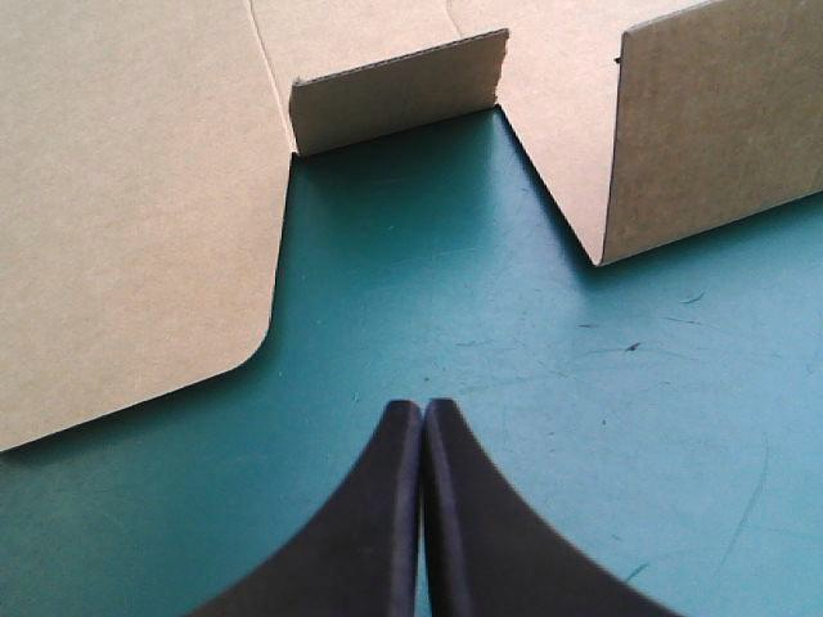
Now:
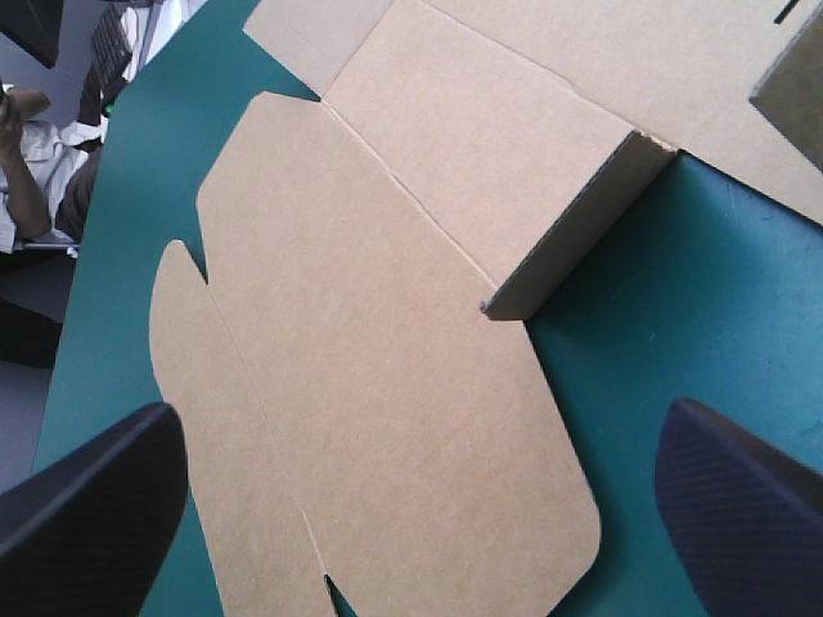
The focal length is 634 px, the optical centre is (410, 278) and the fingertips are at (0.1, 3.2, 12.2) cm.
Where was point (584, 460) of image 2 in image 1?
[277, 292]
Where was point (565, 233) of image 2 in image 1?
[386, 83]
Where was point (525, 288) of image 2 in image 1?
[319, 111]
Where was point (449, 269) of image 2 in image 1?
[244, 74]
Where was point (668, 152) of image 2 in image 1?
[494, 95]
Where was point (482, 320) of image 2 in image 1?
[252, 136]
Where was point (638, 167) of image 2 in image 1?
[475, 79]
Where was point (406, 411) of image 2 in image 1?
[115, 173]
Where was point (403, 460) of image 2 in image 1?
[81, 214]
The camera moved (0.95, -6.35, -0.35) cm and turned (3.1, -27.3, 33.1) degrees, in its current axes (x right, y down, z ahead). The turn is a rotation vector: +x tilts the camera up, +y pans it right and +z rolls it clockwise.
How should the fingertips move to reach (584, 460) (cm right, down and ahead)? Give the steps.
In image 1: (277, 292)
Lens distortion: small
Without the rotation = (277, 292) rotated by (-3.1, 27.3, -33.1) degrees = (609, 310)
Disparity in y = 310 - 460 = -150 px
Pixels from centre = 310 - 278 = 32 px
Depth = (focal length * move down - pixels from centre * move ahead) / disparity = (634 * (-6.35) - 32 * (-0.35)) / (-150) = (-4025.9 - (-11.2)) / (-150) = -4014.7 / (-150) = 26.8 cm
Right of the camera = (x - centre x) * depth / focal length = (584 - 410) * 26.8 / 634 = 7.4 cm
Down from the camera = (y - centre y) * depth / focal length = (460 - 278) * 26.8 / 634 = 7.7 cm
From the fingertips = (right, down, depth) - fingertips = (7.4, 7.7, 26.8) - (0.1, 3.2, 12.2) = (7.3, 4.5, 14.6) cm
Would the fingertips close on that exact spot? no
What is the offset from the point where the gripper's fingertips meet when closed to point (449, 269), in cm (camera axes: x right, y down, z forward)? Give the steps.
In image 1: (244, 74)
Lens distortion: small
Without the rotation = (244, 74) rotated by (-3.1, 27.3, -33.1) degrees = (465, 151)
Disparity in y = 151 - 269 = -118 px
Pixels from centre = 151 - 278 = -127 px
Depth = (focal length * move down - pixels from centre * move ahead) / disparity = (634 * (-6.35) - (-127) * (-0.35)) / (-118) = (-4025.9 - 44.45) / (-118) = -4070.35 / (-118) = 34.5 cm
Right of the camera = (x - centre x) * depth / focal length = (449 - 410) * 34.5 / 634 = 2.1 cm
Down from the camera = (y - centre y) * depth / focal length = (269 - 278) * 34.5 / 634 = -0.5 cm
From the fingertips = (right, down, depth) - fingertips = (2.1, -0.5, 34.5) - (0.1, 3.2, 12.2) = (2.0, -3.7, 22.3) cm
Would the fingertips close on that exact spot? no
